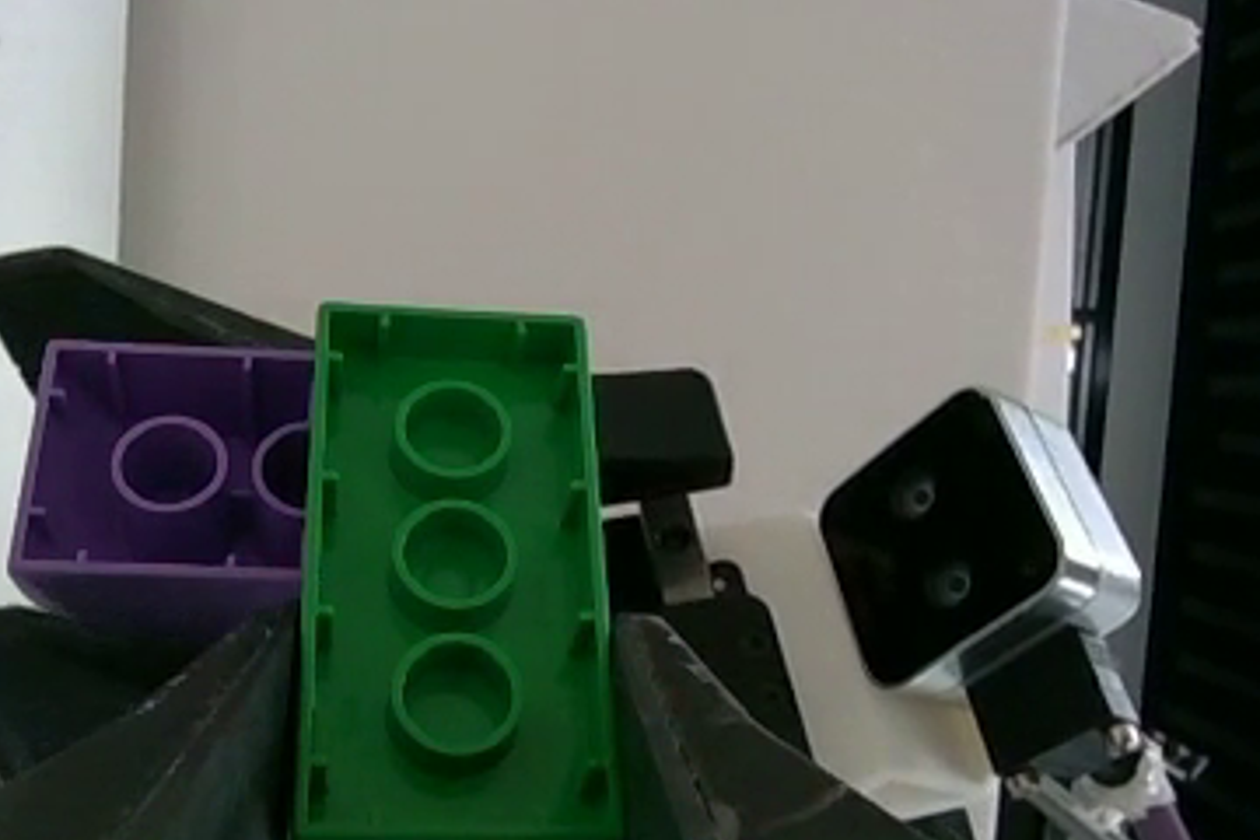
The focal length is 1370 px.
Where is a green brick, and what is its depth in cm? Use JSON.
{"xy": [460, 603], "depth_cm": 13.9}
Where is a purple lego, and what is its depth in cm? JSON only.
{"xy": [162, 526], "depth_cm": 16.3}
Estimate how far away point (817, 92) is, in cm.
79.1
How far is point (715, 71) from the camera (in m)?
0.79
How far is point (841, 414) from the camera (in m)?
0.81
